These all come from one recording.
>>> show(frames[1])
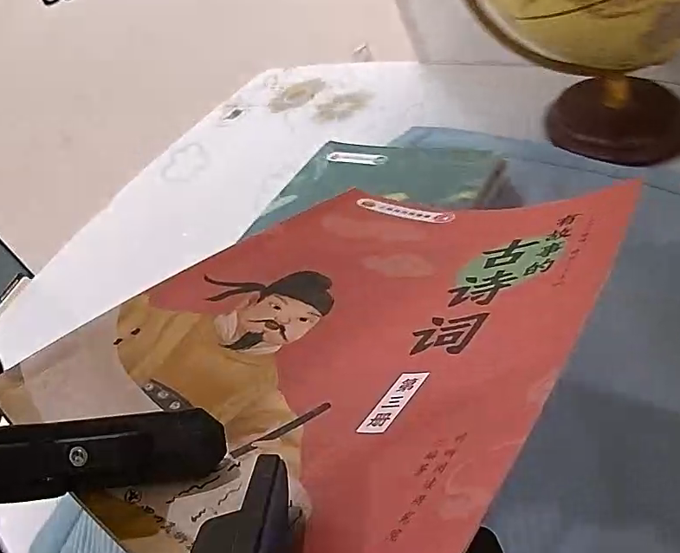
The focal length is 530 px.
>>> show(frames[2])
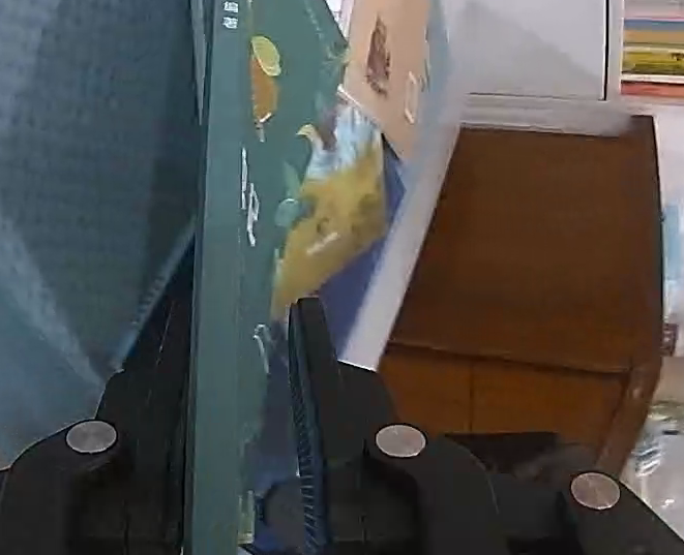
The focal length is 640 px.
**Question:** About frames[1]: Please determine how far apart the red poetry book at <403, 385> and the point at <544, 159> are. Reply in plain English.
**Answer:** Straight line: 12.2 in.

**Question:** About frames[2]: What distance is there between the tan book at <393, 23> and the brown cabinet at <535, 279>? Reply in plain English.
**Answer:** They're about 13.6 in apart.

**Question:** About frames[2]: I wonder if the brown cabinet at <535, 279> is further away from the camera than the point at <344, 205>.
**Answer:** yes

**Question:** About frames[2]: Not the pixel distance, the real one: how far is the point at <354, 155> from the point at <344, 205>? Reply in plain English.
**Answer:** I'd say 1.0 in.

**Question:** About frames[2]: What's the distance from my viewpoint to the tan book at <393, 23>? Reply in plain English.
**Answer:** About 13.7 in from the camera.

